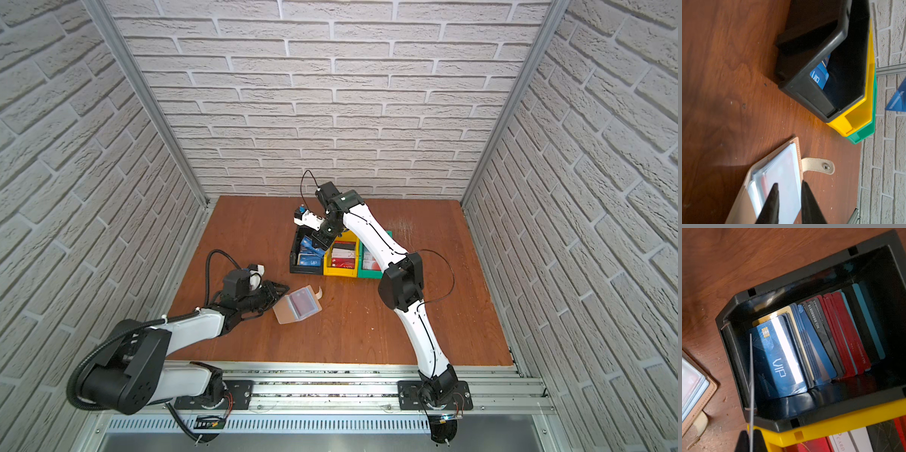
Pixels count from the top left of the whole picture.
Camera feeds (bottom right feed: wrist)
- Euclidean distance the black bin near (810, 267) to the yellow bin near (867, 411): 118 mm
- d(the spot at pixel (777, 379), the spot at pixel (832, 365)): 62 mm
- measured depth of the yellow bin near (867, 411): 164 mm
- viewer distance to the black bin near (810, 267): 165 mm
